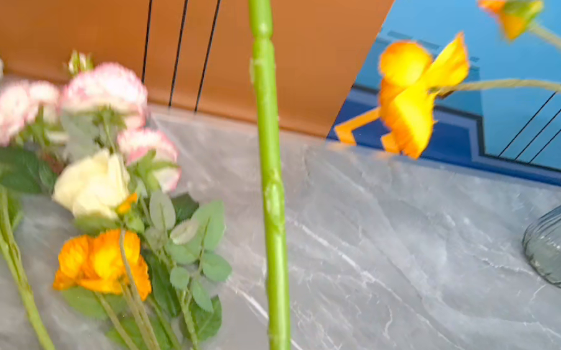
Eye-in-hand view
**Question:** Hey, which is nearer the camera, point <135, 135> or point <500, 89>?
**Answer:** point <135, 135>

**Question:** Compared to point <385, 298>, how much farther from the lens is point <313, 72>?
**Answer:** roughly 120 mm

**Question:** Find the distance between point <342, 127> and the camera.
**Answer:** roughly 650 mm

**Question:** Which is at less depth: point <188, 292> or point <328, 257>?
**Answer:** point <188, 292>

